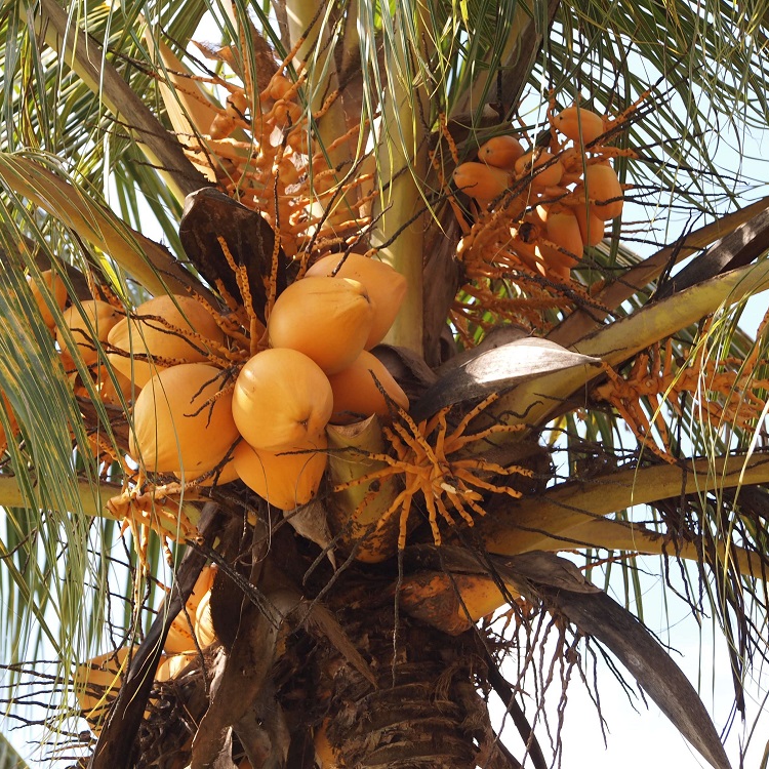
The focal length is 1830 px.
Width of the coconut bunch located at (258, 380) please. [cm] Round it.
51
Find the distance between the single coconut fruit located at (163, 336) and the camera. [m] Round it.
3.23
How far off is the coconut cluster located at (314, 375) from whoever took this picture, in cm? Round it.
306
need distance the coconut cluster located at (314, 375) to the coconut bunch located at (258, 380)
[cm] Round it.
9
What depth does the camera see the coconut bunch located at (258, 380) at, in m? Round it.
3.05
